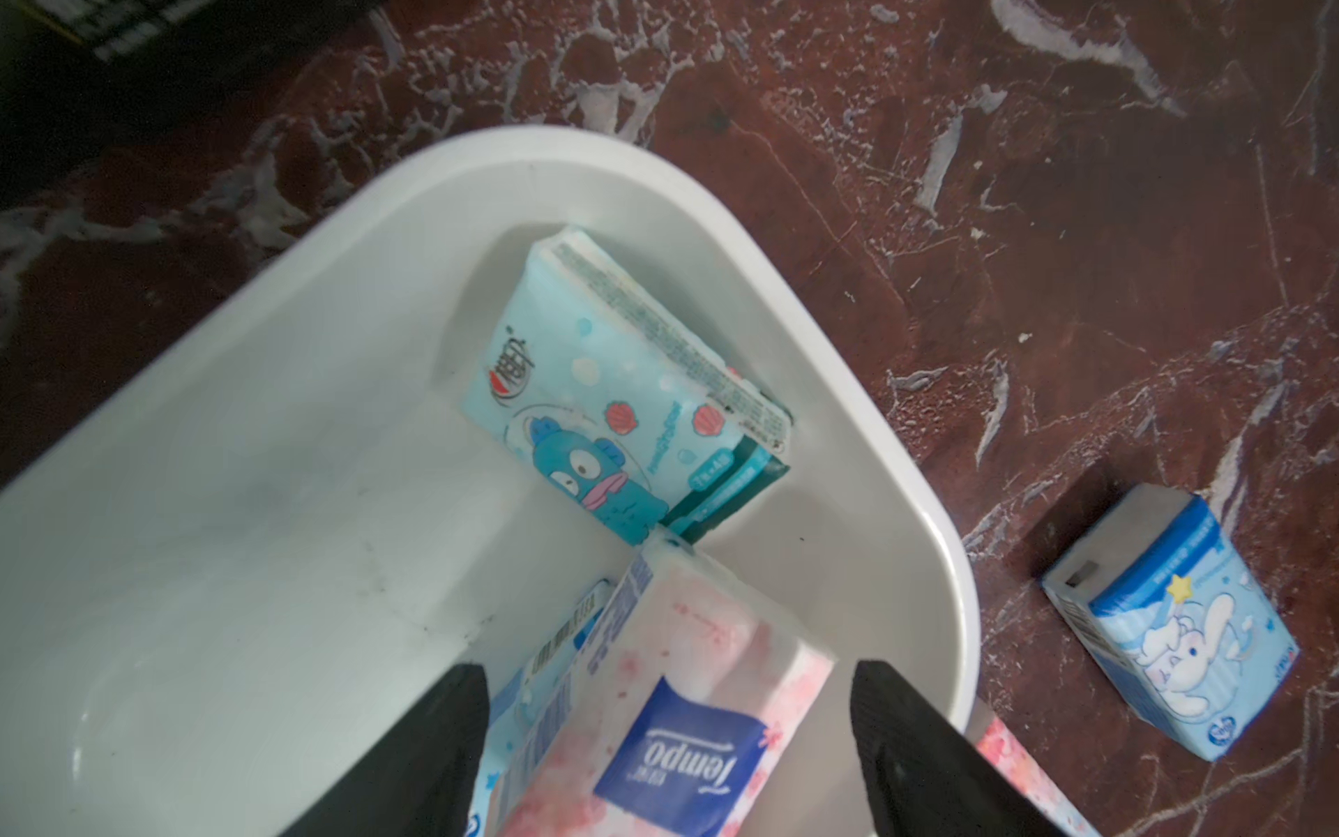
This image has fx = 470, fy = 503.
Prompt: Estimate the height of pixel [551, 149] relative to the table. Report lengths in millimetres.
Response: 66 millimeters

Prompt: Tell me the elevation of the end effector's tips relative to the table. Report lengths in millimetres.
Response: 66 millimeters

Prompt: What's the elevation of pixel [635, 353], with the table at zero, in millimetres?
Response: 53 millimeters

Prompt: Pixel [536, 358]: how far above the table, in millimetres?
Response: 46 millimeters

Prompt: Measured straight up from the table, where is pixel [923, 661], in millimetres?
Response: 59 millimeters

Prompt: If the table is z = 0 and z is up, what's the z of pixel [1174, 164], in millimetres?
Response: 0 millimeters

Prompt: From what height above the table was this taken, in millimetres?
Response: 157 millimeters

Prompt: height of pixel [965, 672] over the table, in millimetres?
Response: 67 millimeters

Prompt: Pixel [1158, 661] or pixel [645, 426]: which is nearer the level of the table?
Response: Pixel [1158, 661]

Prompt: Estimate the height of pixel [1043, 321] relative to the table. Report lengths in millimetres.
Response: 0 millimeters

